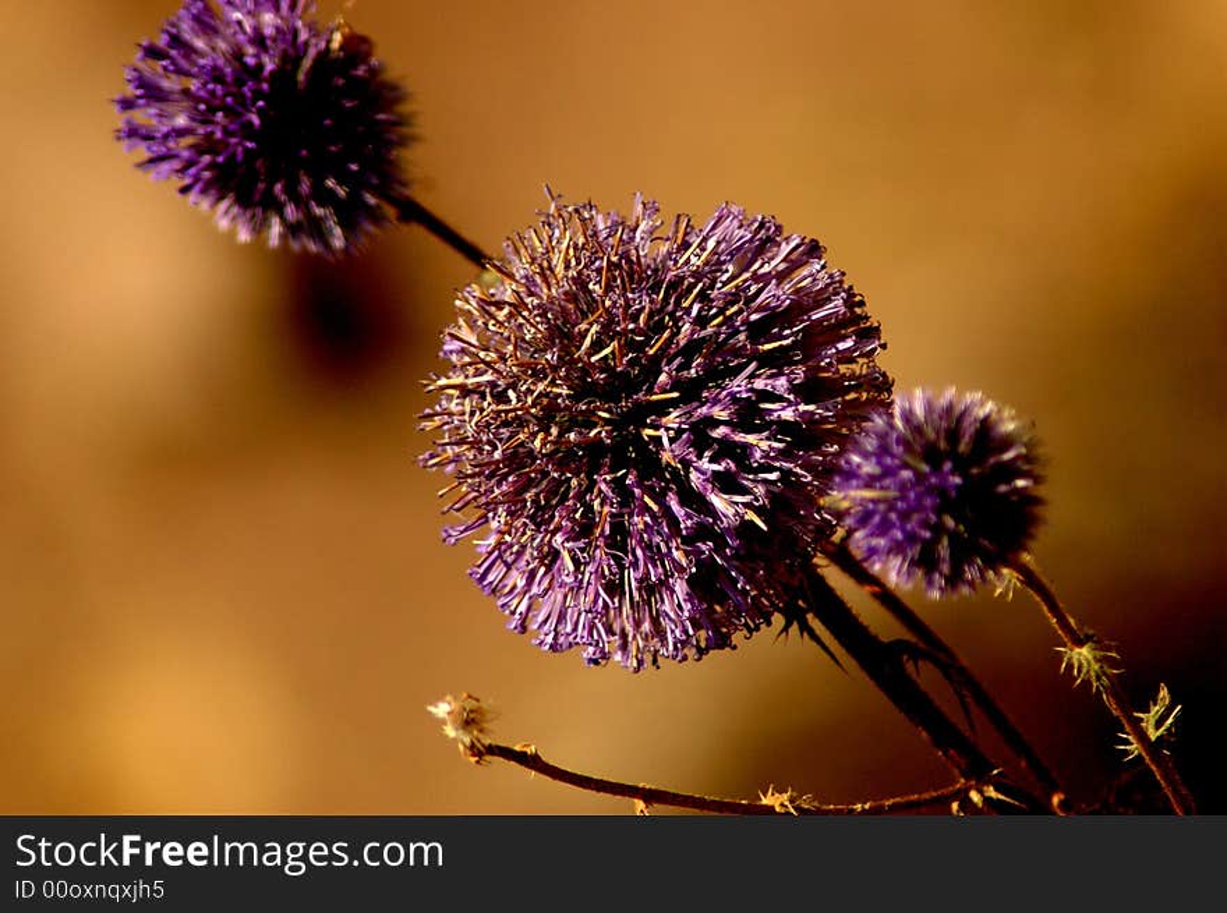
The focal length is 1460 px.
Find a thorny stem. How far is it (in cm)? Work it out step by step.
Position in the image: (711, 802)
Edges: (481, 756), (975, 793)
Apparent size = sqrt((975 - 481)^2 + (793 - 756)^2) = 495 px
Physical size: about 4.4 cm
Depth = focal length * physical size / apparent size = 1460 * 4.4 / 495 = 13.0 cm
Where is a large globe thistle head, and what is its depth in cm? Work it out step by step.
Position in the image: (650, 425)
Edges: (545, 647), (746, 216)
Apparent size = sqrt((746 - 545)^2 + (647 - 216)^2) = 476 px
Physical size: about 4.4 cm
Depth = focal length * physical size / apparent size = 1460 * 4.4 / 476 = 13.5 cm
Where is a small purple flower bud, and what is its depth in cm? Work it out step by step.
Position in the image: (940, 492)
Edges: (851, 537), (1035, 445)
Apparent size = sqrt((1035 - 851)^2 + (537 - 445)^2) = 206 px
Physical size: about 2.1 cm
Depth = focal length * physical size / apparent size = 1460 * 2.1 / 206 = 14.9 cm
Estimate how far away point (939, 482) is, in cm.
14.5
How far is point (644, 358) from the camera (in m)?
0.134
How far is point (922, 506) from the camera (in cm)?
14.5
